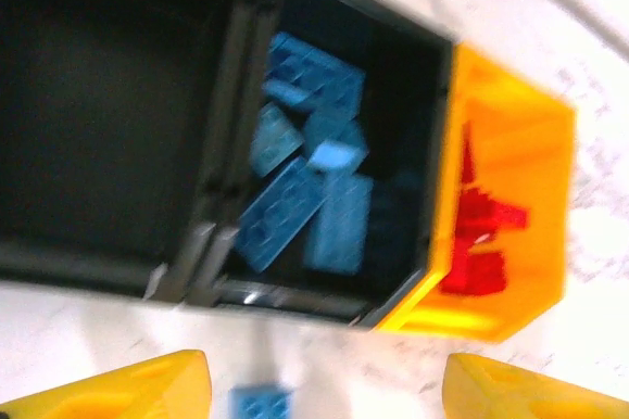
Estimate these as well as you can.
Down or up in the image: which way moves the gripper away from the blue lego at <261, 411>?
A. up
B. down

A

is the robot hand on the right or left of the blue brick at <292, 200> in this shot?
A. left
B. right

B

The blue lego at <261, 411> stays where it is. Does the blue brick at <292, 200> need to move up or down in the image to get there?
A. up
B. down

B

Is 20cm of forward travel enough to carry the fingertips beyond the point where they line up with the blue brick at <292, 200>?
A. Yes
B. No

A

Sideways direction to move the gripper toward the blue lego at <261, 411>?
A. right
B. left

B

